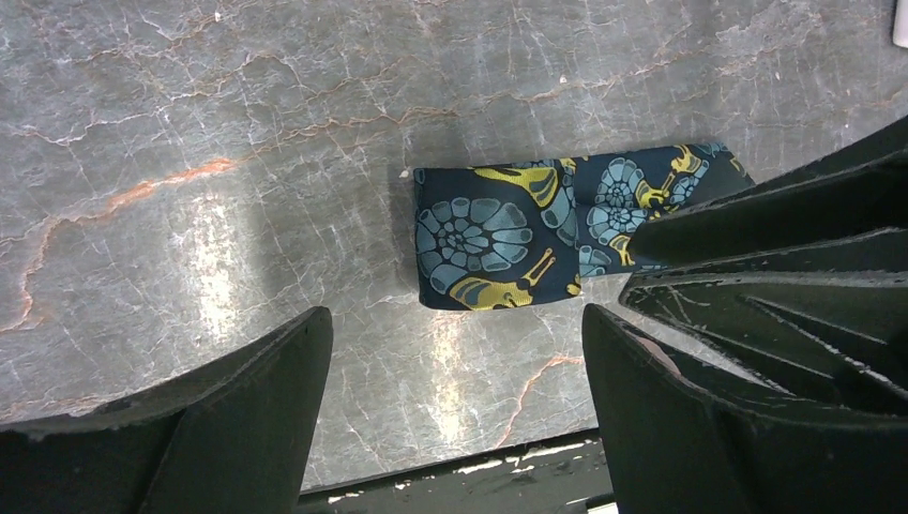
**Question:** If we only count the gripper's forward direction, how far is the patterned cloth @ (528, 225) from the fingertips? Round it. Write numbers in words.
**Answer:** six centimetres

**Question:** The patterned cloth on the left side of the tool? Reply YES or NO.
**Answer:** NO

